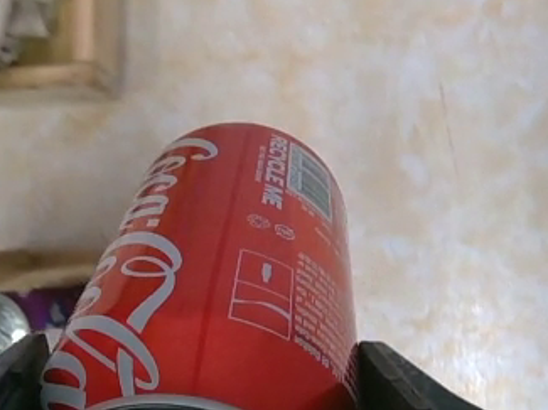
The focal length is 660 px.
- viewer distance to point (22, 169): 50.4 cm
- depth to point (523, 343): 46.1 cm
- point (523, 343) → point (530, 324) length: 1.4 cm
